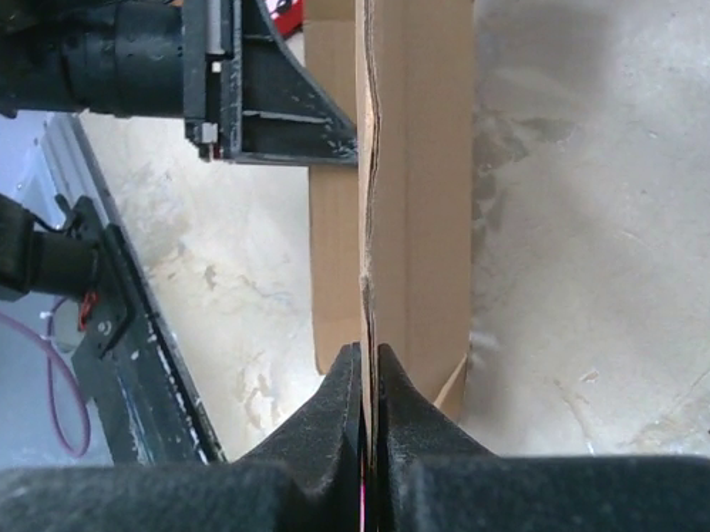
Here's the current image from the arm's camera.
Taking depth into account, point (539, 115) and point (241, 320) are 0.270m apart.
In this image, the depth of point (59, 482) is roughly 0.034m.
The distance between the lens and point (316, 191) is 0.328m.
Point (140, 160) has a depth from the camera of 0.607m.
